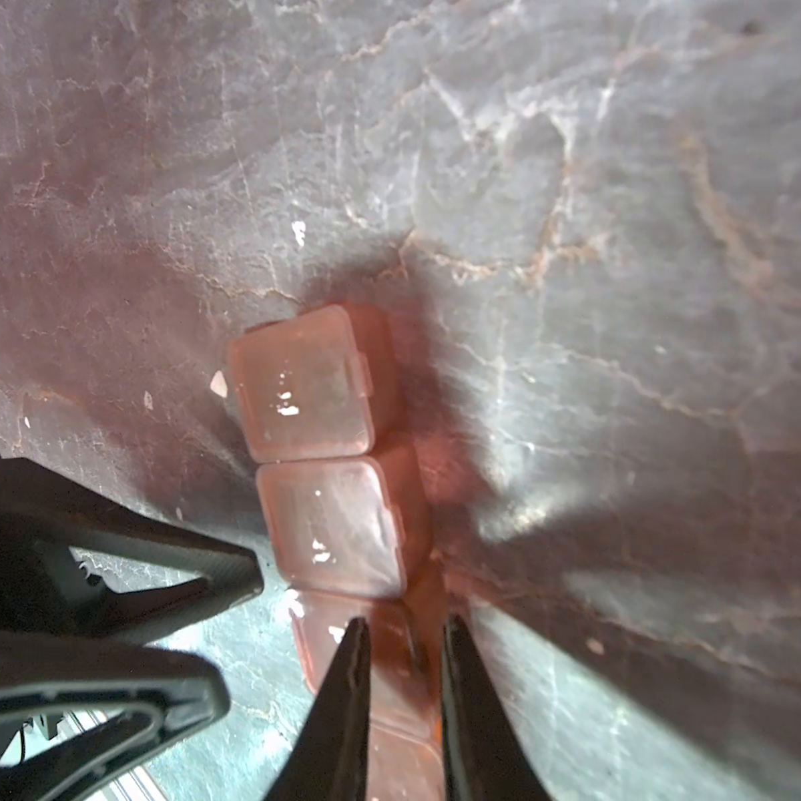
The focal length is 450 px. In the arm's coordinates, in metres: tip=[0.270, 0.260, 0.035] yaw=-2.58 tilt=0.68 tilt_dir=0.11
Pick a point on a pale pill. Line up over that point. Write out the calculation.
Pale pill: pixel (219, 384)
Going straight down, the gripper lands at: (395, 646)
Error right in the picture ≈ -0.086 m
Error up in the picture ≈ 0.040 m
Picture right, in the arm's axes = (cos(yaw), sin(yaw)) = (cos(-2.58), sin(-2.58)) = (-0.846, -0.533)
Picture up, in the arm's axes = (-sin(yaw), cos(yaw)) = (0.533, -0.846)
Move = error right × picture right + error up × picture up = -0.086 × (-0.846, -0.533) + 0.040 × (0.533, -0.846) = (0.094, 0.012) m
New position = tip + move = (0.270, 0.260) + (0.094, 0.012) = (0.364, 0.272) m
Length of the move = √(0.094² + 0.012²) = 0.095 m
Lined up before moving (within 0.02 m)? 0.095 ≥ 0.02, so no
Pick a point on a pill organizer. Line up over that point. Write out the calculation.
Pill organizer: pixel (321, 528)
Going straight down, the gripper lands at: (395, 646)
Error right in the picture ≈ -0.018 m
Error up in the picture ≈ 0.021 m
Picture right, in the arm's axes = (cos(yaw), sin(yaw)) = (cos(-2.58), sin(-2.58)) = (-0.846, -0.533)
Picture up, in the arm's axes = (-sin(yaw), cos(yaw)) = (0.533, -0.846)
Move = error right × picture right + error up × picture up = -0.018 × (-0.846, -0.533) + 0.021 × (0.533, -0.846) = (0.026, -0.008) m
New position = tip + move = (0.270, 0.260) + (0.026, -0.008) = (0.296, 0.252) m
Length of the move = √(0.026² + (-0.008)²) = 0.027 m
Lined up before moving (within 0.02 m)? 0.027 ≥ 0.02, so no
